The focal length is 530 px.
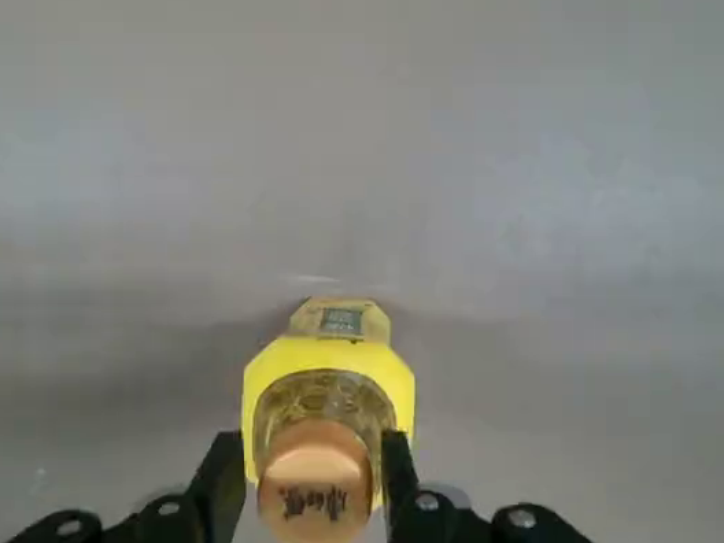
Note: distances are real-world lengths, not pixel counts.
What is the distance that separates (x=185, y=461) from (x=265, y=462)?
0.242 m

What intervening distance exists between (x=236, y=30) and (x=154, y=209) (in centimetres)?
12.5

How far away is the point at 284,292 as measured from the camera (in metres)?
0.341

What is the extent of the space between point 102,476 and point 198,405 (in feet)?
0.268

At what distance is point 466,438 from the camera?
1.147ft

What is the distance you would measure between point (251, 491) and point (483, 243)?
0.219 meters

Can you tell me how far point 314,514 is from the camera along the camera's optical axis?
131mm

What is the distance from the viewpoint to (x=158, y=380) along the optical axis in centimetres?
34.3

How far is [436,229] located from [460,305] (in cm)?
5.1

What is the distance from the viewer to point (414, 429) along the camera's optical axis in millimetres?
349

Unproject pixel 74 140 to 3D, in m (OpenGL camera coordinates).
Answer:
(-0.185, 0.084, -0.334)

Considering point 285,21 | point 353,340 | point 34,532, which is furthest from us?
point 285,21

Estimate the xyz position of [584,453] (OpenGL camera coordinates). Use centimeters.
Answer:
(14.6, -11.9, -35.2)

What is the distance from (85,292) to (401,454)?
0.282 metres

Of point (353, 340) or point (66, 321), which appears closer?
point (353, 340)

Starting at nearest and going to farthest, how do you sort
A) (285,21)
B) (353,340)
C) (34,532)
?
(34,532), (353,340), (285,21)

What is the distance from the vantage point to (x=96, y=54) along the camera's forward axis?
13.03 inches

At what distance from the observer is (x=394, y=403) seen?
0.167 metres

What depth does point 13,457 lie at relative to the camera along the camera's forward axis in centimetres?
34.5

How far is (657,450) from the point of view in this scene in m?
0.353

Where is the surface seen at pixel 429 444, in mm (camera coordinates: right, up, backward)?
(44, -113, -349)

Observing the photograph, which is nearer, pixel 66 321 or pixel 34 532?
pixel 34 532

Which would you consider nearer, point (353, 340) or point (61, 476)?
point (353, 340)
